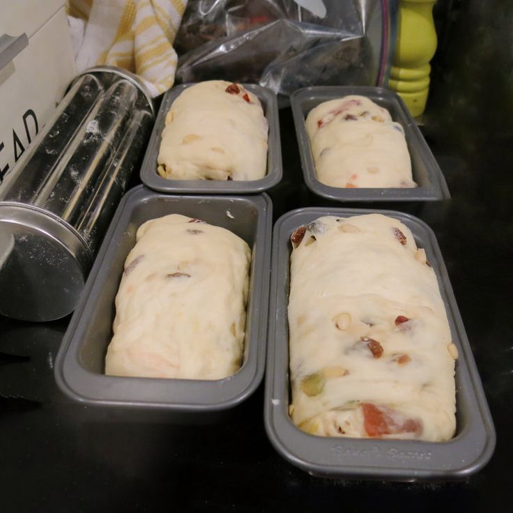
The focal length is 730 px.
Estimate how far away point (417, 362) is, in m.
0.350
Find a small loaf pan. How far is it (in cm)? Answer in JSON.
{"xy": [373, 450], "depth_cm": 32.3}
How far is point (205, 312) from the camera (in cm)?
38.3
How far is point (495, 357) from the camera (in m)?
0.419
